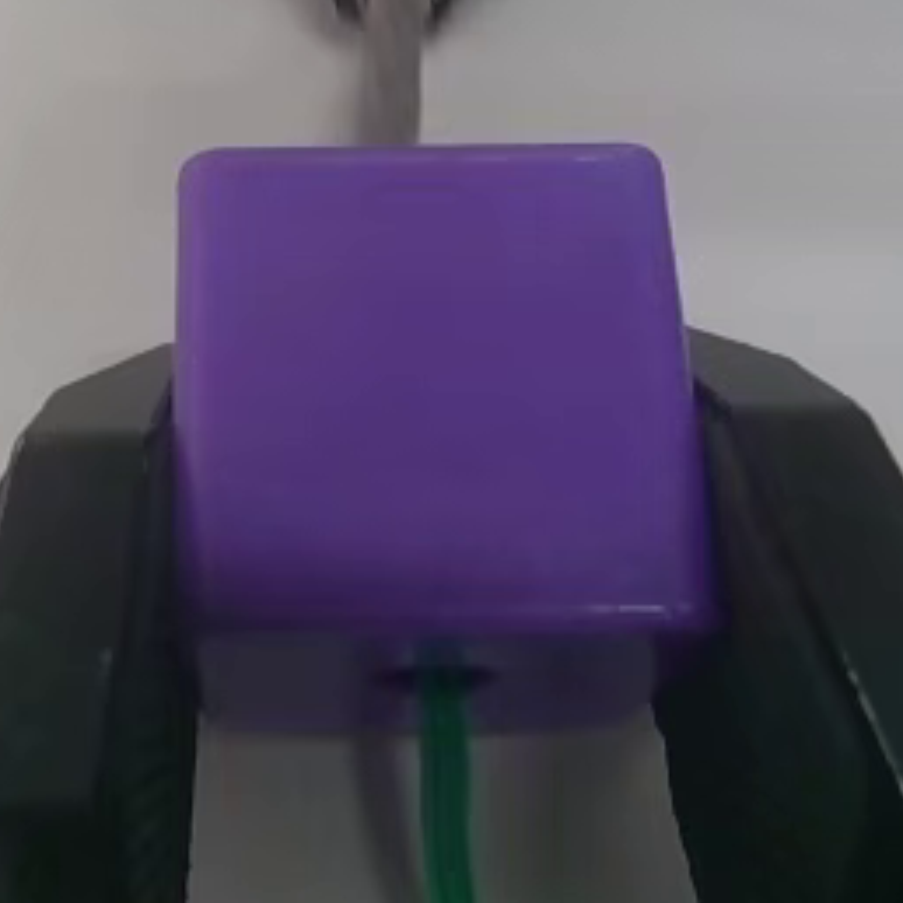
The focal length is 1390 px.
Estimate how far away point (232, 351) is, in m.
0.078
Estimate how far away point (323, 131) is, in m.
0.115
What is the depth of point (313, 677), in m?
0.078
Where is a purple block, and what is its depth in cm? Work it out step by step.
Position in the image: (435, 397)
Edge pixels: (176, 442), (694, 434)
Size in pixels = sqrt((694 - 176)^2 + (442 - 434)^2) = 518 px
Real size: about 2.8 cm
Depth = focal length * real size / size in pixels = 1390 * 2.8 / 518 = 7.5 cm
